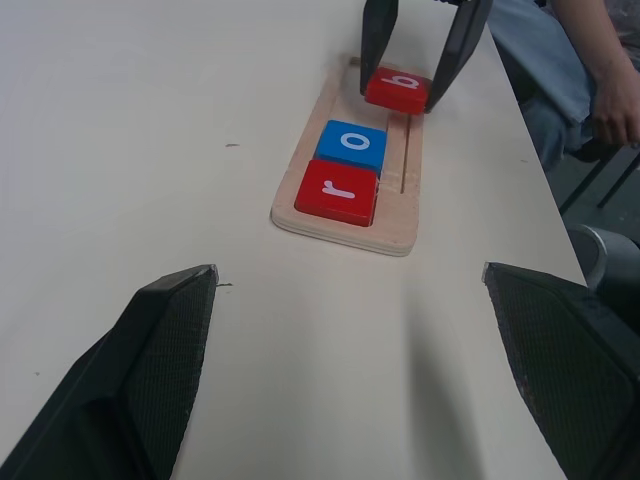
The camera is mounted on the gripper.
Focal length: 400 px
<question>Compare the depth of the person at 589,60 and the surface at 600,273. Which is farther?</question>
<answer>I'd go with the person at 589,60.</answer>
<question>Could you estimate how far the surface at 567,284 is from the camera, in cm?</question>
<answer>Close to 7.9 cm.</answer>
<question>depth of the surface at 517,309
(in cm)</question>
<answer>8.9 cm.</answer>
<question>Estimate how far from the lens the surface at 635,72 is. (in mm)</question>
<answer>The camera is 726 mm from the surface at 635,72.</answer>
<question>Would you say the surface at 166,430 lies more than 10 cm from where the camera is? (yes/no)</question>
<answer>no</answer>
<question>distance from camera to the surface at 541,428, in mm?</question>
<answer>It's 80 mm away.</answer>
